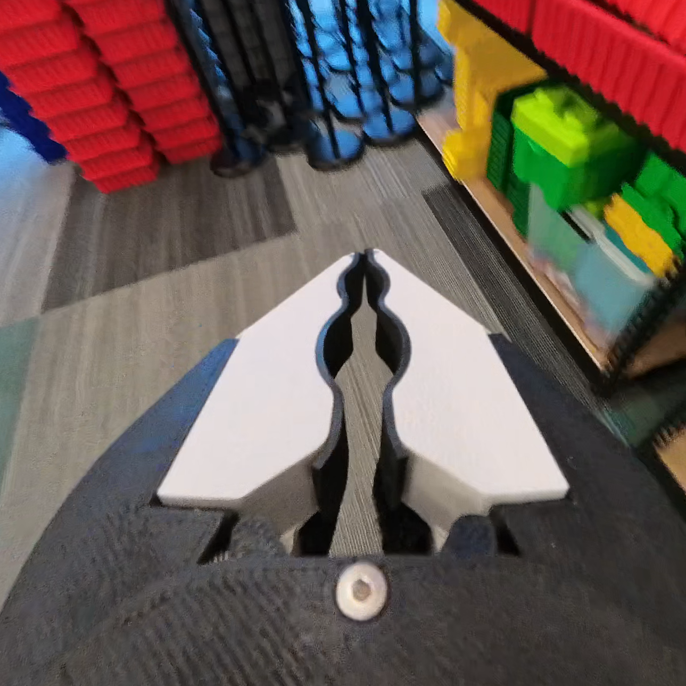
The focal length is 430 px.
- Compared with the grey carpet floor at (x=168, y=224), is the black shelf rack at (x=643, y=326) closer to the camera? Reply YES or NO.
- YES
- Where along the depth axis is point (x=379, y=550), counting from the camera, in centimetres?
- The distance between the lens and point (x=379, y=550) is 95.5 centimetres.
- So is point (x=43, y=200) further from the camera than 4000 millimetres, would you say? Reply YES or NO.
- NO
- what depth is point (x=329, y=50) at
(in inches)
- Point (x=329, y=50) lies at roughly 83.9 inches from the camera.
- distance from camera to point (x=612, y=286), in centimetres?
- Seen from the camera, point (x=612, y=286) lies at a depth of 79.0 centimetres.
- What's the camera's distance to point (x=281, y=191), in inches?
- The camera is separated from point (x=281, y=191) by 64.4 inches.
